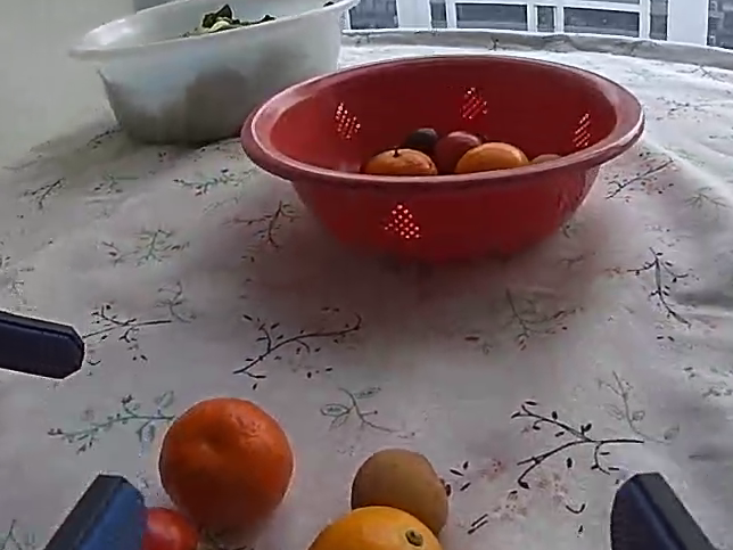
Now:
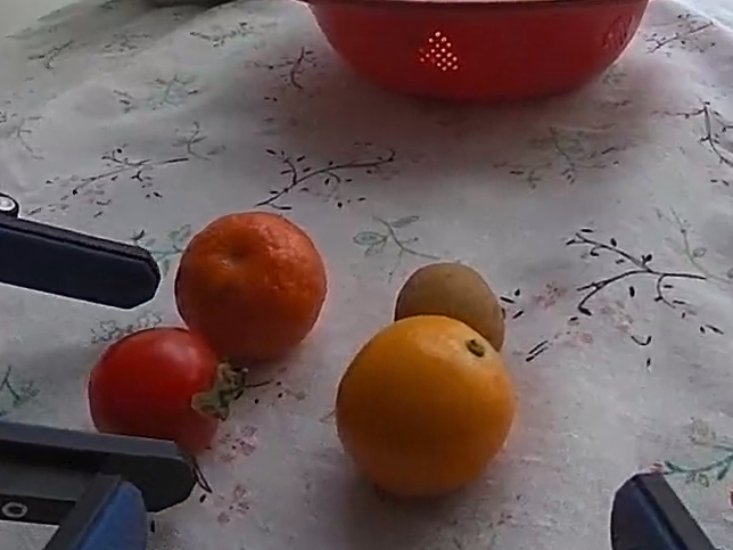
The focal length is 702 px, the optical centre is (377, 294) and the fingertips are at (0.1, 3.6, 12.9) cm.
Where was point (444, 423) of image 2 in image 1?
out of view
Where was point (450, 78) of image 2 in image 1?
[413, 245]
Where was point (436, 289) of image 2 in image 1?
[385, 479]
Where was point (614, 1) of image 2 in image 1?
[566, 169]
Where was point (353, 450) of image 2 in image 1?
out of view
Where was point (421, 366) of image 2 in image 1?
out of view
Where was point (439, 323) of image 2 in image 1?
[386, 514]
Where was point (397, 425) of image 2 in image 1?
out of view
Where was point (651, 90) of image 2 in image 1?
[605, 244]
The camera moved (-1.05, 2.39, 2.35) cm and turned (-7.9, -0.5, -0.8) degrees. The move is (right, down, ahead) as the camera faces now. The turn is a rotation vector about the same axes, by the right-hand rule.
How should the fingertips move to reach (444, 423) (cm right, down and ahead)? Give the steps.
Same point in image 1: out of view, so can't triangulate
Estimated depth ≈ 13.0 cm
Right of the camera = (x − centre x) × depth ÷ focal length = (444 − 377) × 13.0 ÷ 702 = 1.2 cm
Down from the camera = (y − centre y) × depth ÷ focal length = (423 − 294) × 13.0 ÷ 702 = 2.4 cm
Offset = (right, down, depth) − fingertips = (1.2, 2.4, 13.0) − (0.1, 3.6, 12.9) = (1.1, -1.2, 0.1) cm
Between the fingers? maybe
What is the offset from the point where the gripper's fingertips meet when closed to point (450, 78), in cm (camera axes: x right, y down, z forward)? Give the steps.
Same point in image 1: (413, 245)
Lens distortion: too large to triangulate
Estimated depth ≈ 26.2 cm
Right of the camera ≈ 2.8 cm
Down from the camera ≈ -8.4 cm
Offset = (right, down, depth) − fingertips = (2.8, -8.4, 26.2) − (0.1, 3.6, 12.9) = (2.7, -12.0, 13.3) cm
Between the fingers? no
